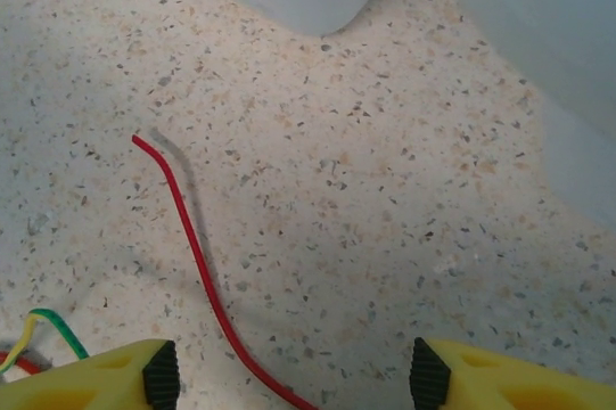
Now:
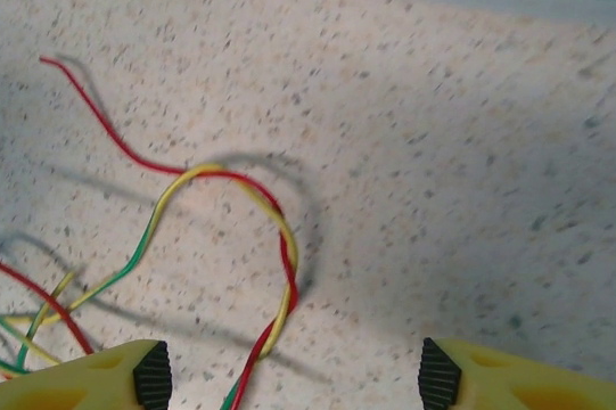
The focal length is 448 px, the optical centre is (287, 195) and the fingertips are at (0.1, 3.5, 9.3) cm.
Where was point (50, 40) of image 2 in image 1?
[150, 105]
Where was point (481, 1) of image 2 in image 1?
out of view
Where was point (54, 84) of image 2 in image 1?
[143, 173]
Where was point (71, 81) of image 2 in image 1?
[162, 174]
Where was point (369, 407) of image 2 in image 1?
out of view
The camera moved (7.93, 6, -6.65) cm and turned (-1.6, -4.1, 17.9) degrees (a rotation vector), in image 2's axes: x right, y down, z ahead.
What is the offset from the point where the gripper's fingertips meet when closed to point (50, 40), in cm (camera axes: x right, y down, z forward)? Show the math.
Same point in image 1: (150, 105)
Lens distortion: small
With the camera's turn undone = (150, 105) rotated by (1.6, 4.1, -17.9) degrees = (161, 135)
Parallax in x = 161 − 50 = 111 px
Pixels from centre = 161 − 287 = -126 px
Depth = (focal length × move right − pixels from centre × move ahead) ÷ parallax = (448 × 7.93 − (-126) × (-6.65)) ÷ 111 = (3552.64 − 837.9) ÷ 111 = 2714.74 ÷ 111 = 24.5 cm
Right of the camera ≈ -13.2 cm
Down from the camera ≈ -8.6 cm
From the fingertips = (right, down, depth) − fingertips = (-13.2, -8.6, 24.5) − (0.1, 3.5, 9.3) = (-13.3, -12.1, 15.2) cm
Between the fingers? no
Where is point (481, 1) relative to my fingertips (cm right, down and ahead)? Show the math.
Same point in image 1: out of view, so can't triangulate
Estimated depth ≈ 16.1 cm
Right of the camera ≈ 7.1 cm
Down from the camera ≈ -7.1 cm
From the fingertips = (right, down, depth) − fingertips = (7.1, -7.1, 16.1) − (0.1, 3.5, 9.3) = (7.0, -10.6, 6.8) cm
Between the fingers? no
